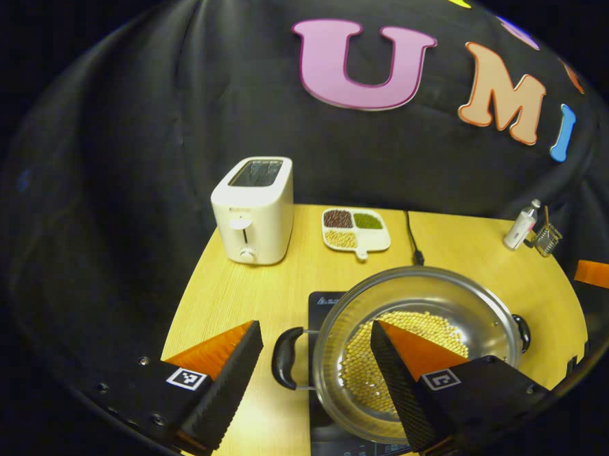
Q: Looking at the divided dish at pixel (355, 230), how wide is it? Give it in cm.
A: 15.8 centimetres or so.
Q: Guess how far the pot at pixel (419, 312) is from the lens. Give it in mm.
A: The depth is 254 millimetres.
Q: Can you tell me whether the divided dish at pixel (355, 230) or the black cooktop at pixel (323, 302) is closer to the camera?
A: The black cooktop sits closer.
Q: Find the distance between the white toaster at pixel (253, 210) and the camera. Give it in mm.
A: Somewhere near 331 millimetres.
